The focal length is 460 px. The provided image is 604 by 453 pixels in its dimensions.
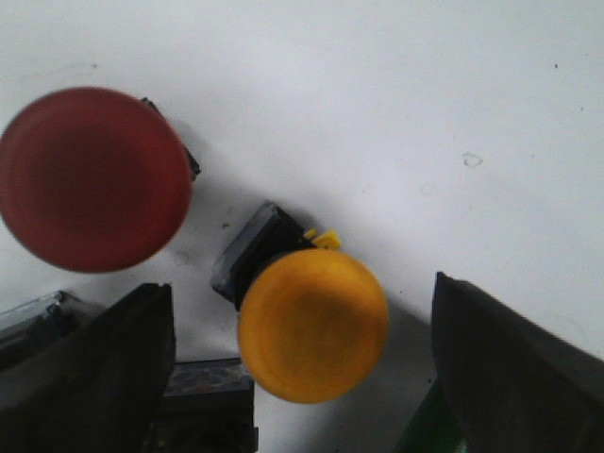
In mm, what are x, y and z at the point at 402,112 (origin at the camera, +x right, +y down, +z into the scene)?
(41, -38, 189)

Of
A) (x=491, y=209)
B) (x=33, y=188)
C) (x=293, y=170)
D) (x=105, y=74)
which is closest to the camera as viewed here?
(x=33, y=188)

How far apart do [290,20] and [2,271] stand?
5.34 inches

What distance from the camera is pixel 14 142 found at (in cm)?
9.1

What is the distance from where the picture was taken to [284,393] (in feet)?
0.37

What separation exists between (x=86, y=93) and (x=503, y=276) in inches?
7.34

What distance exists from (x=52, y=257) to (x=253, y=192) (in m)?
0.09

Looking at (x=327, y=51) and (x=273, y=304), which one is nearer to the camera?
(x=273, y=304)

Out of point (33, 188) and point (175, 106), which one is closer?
point (33, 188)

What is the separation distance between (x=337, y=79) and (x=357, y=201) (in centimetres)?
4.9

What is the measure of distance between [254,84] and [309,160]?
36 millimetres

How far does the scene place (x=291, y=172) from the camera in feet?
0.59

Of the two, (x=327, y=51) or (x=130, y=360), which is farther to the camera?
(x=327, y=51)

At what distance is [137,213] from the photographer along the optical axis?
0.10m

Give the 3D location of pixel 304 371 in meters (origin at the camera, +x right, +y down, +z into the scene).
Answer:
(0.000, 0.040, 0.113)

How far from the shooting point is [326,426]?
0.20 m

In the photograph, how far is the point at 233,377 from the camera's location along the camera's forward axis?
0.551ft

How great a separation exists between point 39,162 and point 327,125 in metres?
0.11

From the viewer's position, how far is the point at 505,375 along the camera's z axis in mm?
83

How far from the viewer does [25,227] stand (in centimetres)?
9.3

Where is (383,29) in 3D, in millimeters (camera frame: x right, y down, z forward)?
(32, -69, 182)

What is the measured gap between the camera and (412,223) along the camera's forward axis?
197mm

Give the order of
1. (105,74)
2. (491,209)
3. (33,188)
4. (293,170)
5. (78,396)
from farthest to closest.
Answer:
(491,209) > (293,170) > (105,74) > (33,188) > (78,396)
